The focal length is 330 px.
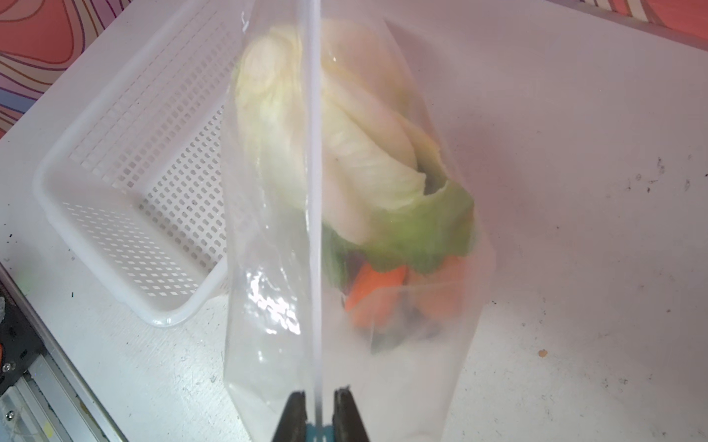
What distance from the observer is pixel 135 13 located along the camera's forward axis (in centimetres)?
55.7

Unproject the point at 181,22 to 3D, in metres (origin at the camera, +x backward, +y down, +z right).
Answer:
(-0.387, -0.228, -0.212)

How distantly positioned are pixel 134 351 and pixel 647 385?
0.506m

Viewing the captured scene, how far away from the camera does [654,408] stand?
30.9 centimetres

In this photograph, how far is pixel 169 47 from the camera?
0.386 m

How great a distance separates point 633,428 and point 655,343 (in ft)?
0.237

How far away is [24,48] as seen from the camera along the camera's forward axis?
510 mm

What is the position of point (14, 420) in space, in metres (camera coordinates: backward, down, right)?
(-0.344, 0.216, -0.391)

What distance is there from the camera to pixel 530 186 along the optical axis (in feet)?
1.261

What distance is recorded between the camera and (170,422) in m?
0.334

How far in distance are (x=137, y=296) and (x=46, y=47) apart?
0.565 metres

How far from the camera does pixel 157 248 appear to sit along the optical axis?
373 millimetres

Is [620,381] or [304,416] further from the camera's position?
[620,381]

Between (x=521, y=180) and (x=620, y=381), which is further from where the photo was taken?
(x=521, y=180)

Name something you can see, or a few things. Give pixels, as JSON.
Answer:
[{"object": "zipper", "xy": [313, 181]}]

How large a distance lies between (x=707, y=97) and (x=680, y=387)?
0.292 meters

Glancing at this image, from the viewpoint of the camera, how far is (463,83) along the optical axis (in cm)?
43.9

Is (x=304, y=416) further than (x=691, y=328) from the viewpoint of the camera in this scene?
No
